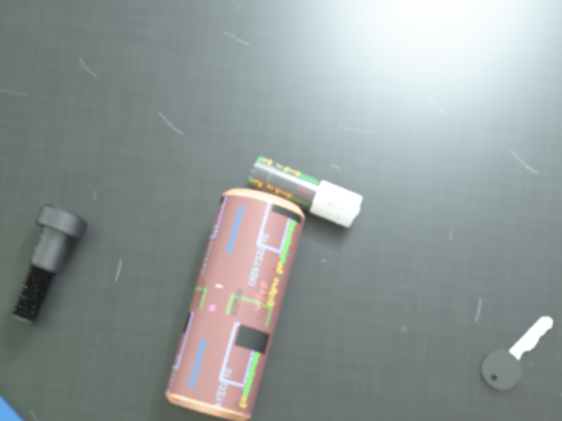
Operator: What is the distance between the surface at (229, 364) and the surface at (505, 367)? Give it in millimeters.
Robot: 180 mm
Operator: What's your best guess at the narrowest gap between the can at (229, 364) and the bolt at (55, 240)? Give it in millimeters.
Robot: 78 mm
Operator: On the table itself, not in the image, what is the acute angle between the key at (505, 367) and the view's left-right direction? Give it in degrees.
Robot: 36°
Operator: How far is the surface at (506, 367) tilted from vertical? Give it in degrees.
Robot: 90°
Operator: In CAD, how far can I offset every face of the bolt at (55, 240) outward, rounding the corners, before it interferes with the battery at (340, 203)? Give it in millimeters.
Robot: 104 mm
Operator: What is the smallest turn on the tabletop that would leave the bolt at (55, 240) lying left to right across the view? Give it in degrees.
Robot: 70°
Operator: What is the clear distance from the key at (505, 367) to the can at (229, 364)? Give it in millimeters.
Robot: 134 mm
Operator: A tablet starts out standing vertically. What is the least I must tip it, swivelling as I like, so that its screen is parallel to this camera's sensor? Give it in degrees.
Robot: 78°
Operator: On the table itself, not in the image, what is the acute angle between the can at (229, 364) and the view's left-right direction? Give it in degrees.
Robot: 75°
